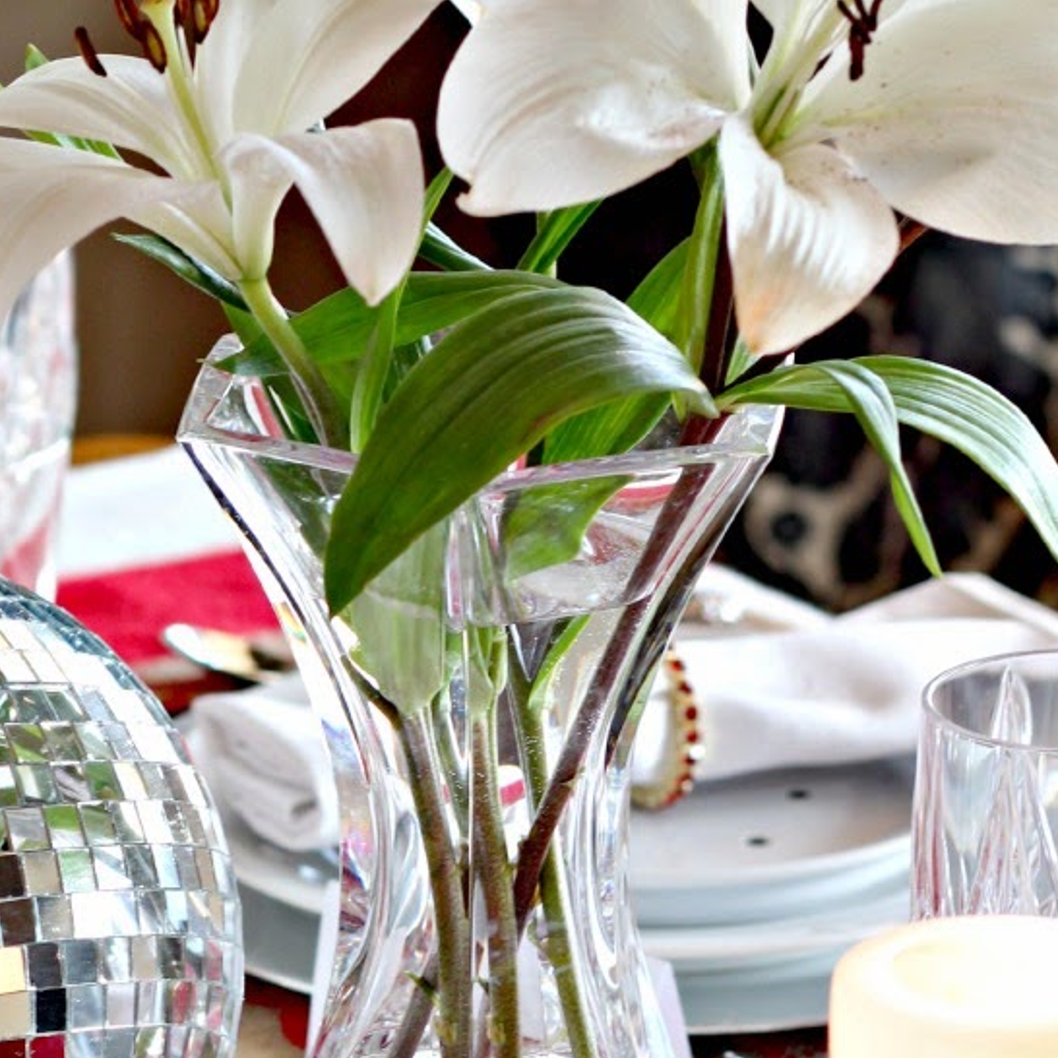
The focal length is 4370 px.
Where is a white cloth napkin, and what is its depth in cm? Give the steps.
Position in the image: (843, 679)
Endpoints: (636, 748), (1049, 609)
Apparent size = sqrt((1049 - 636)**2 + (748 - 609)**2) = 436 px
Physical size ~ 14.7 cm
Distance = focal length * physical size / apparent size = 4370 * 14.7 / 436 = 147.3 cm
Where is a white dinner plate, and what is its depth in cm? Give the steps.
Position in the image: (772, 845)
Endpoints: (630, 878), (911, 810)
Apparent size = sqrt((911 - 630)**2 + (878 - 810)**2) = 289 px
Physical size ~ 9.3 cm
Distance = focal length * physical size / apparent size = 4370 * 9.3 / 289 = 140.6 cm
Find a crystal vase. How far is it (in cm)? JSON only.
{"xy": [485, 809], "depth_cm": 108.1}
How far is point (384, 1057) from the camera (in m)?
1.119
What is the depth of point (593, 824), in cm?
110.7
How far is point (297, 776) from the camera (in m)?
1.415
